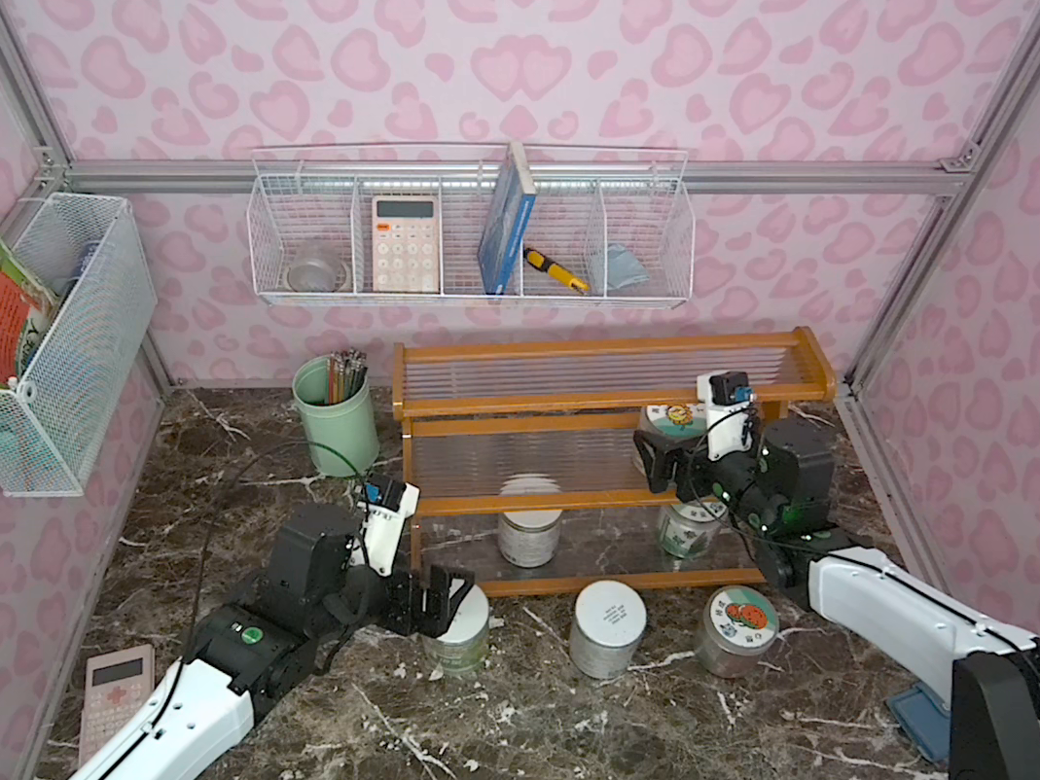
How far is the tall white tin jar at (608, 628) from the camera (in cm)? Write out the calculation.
Actual span ≈ 8.4 cm
Opposite edges: (571, 622), (644, 634)
Apparent span = √((644 − 571)² + (634 − 622)²) = 74 px
Focal length ≈ 730 px
Depth = focal length × actual span ÷ apparent span = 730 × 8.4 ÷ 74 = 82.9 cm
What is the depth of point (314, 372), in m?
1.06
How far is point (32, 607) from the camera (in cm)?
92.9
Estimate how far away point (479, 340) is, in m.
1.22
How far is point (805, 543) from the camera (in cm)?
66.8
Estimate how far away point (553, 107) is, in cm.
93.0
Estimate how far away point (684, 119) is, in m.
0.94
